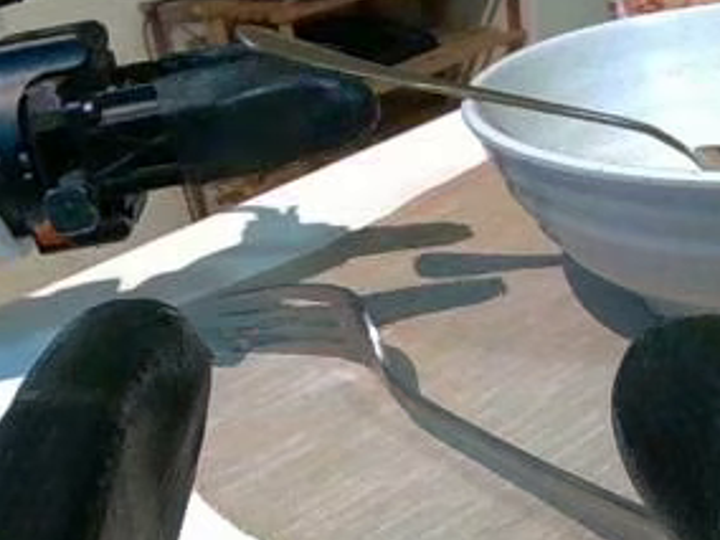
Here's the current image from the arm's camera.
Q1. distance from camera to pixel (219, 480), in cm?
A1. 24.7 cm

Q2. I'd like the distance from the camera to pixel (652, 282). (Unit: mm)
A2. 242 mm

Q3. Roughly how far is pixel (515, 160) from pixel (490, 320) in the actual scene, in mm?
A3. 72 mm

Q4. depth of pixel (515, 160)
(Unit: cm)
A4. 24.0 cm

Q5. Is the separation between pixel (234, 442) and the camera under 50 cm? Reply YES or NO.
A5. YES

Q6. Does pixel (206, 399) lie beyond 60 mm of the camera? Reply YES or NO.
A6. YES

